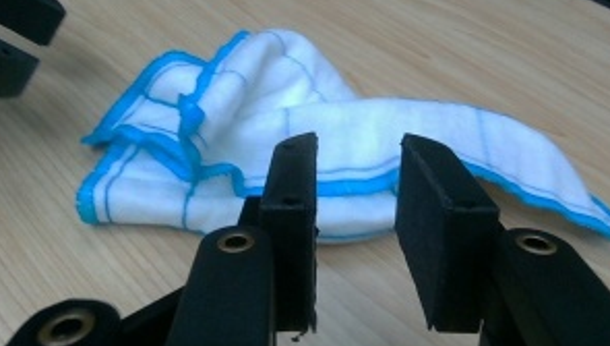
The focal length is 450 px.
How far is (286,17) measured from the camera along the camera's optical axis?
12.56 inches

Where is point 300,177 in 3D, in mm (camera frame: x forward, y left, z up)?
(83, 1, -1)

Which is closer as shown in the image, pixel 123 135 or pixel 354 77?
pixel 123 135

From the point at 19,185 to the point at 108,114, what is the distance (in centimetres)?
5.2

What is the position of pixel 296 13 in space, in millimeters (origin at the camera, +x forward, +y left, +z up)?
(324, 6, 117)

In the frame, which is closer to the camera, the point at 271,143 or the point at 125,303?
the point at 125,303

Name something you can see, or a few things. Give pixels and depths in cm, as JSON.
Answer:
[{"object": "cloth", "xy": [218, 127], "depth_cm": 18.3}]

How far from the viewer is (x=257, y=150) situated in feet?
0.668

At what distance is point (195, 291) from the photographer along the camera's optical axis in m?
0.061

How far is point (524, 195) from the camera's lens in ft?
0.634

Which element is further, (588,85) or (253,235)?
(588,85)

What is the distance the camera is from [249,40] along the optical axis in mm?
217

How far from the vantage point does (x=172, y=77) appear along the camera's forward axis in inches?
9.06

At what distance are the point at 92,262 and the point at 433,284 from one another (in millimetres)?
158

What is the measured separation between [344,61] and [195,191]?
14.6cm

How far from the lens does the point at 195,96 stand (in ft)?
0.620

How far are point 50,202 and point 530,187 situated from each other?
21.5 cm

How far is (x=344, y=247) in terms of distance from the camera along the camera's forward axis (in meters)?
0.205
